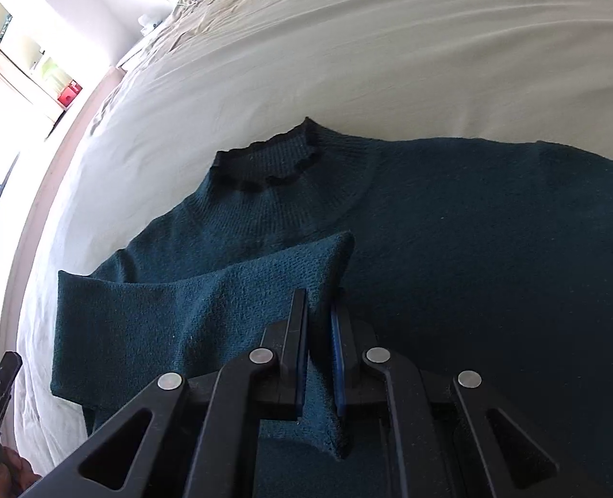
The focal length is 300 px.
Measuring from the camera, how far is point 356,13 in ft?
0.99

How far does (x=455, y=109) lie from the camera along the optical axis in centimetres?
19.1

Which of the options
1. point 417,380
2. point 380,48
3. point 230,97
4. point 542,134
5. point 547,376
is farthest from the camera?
point 230,97

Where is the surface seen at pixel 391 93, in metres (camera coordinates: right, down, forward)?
(0.073, -0.133, 0.223)

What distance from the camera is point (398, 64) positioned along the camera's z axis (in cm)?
23.3

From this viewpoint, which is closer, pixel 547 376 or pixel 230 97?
pixel 547 376

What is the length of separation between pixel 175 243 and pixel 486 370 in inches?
10.43

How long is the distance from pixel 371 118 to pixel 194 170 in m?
0.19

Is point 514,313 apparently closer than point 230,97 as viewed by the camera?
Yes

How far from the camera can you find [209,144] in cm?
29.9

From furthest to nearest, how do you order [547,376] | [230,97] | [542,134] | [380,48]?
[230,97] > [380,48] > [542,134] > [547,376]

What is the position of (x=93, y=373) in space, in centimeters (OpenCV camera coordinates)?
(-21.5, 13.1, 22.1)

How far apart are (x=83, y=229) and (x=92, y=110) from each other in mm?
1410

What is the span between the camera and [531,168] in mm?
147

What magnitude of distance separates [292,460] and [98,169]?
1.817ft

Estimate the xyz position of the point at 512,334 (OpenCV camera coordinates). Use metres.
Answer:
(0.111, 0.050, 0.128)

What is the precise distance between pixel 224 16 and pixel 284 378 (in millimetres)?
801

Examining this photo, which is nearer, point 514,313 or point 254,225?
point 514,313

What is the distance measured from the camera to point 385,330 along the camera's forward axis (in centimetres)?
16.1

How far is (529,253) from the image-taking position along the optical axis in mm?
136

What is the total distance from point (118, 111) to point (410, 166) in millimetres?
681

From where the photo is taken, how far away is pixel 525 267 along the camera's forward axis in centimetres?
13.6

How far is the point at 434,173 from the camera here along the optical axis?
18.0 centimetres
